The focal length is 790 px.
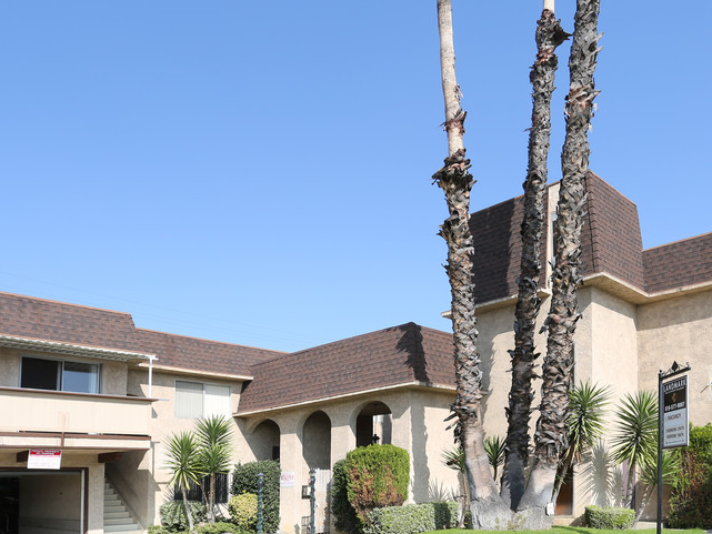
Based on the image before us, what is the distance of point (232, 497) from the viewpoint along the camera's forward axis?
24499 millimetres

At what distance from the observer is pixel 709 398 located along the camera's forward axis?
842 inches

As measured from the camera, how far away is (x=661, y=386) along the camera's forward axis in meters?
13.0

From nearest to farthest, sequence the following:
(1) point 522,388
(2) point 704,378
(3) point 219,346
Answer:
(1) point 522,388 < (2) point 704,378 < (3) point 219,346

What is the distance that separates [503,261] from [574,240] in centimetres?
547

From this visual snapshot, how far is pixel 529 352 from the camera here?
18166 millimetres

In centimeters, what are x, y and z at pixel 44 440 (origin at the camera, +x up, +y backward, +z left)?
(-425, -1922, 762)

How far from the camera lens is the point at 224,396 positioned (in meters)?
26.7

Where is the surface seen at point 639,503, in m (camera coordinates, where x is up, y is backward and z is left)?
(-6.29, -20.64, -7.54)

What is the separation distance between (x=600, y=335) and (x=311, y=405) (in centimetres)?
871

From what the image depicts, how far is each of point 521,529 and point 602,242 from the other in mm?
8686

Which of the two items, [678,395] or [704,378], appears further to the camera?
[704,378]

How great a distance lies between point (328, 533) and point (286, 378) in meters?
5.33

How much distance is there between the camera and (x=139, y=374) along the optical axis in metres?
24.2

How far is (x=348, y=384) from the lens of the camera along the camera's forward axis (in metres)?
23.0

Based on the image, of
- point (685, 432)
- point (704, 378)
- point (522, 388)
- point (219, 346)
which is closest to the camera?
point (685, 432)

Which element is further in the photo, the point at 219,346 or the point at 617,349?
the point at 219,346

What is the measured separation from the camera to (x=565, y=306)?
1744 cm

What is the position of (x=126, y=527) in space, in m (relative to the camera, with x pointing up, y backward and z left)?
(-7.64, -22.79, 6.73)

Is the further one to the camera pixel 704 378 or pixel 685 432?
pixel 704 378

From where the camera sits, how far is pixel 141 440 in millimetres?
21110

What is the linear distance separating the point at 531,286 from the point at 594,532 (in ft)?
18.3

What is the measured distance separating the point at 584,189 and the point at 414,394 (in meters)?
7.35
